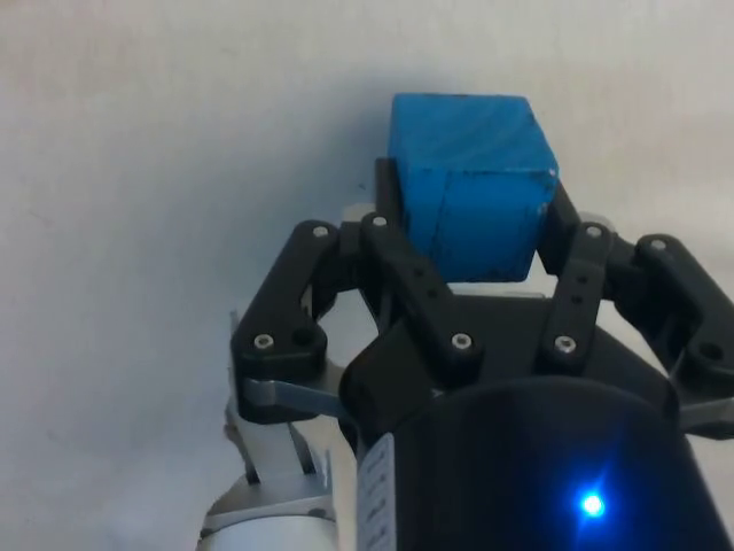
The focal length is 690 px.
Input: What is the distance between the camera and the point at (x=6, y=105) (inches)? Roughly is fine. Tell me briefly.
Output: The depth of the point at (x=6, y=105) is 12 in.
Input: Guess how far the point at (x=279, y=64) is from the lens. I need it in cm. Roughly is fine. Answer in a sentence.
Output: The camera is separated from the point at (x=279, y=64) by 29 cm.
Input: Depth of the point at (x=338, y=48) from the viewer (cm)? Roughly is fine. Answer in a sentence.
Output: Seen from the camera, the point at (x=338, y=48) lies at a depth of 29 cm.
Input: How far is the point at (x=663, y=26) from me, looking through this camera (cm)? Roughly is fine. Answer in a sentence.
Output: The point at (x=663, y=26) appears at a camera distance of 30 cm.
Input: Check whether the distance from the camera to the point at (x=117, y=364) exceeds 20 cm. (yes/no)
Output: yes
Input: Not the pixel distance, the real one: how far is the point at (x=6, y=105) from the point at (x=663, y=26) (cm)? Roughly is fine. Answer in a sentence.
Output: The vector from the point at (x=6, y=105) to the point at (x=663, y=26) has a length of 28 cm.
